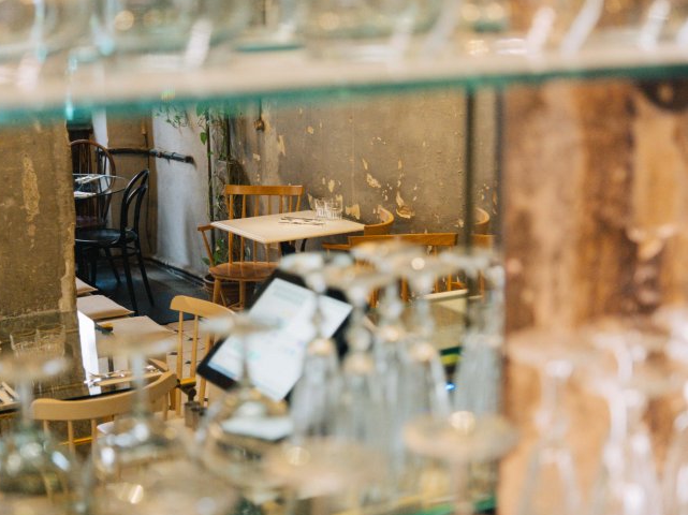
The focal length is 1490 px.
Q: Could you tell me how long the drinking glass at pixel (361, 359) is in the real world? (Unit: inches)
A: 8.3 inches
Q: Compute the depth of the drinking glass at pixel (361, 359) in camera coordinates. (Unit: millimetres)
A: 1649 millimetres
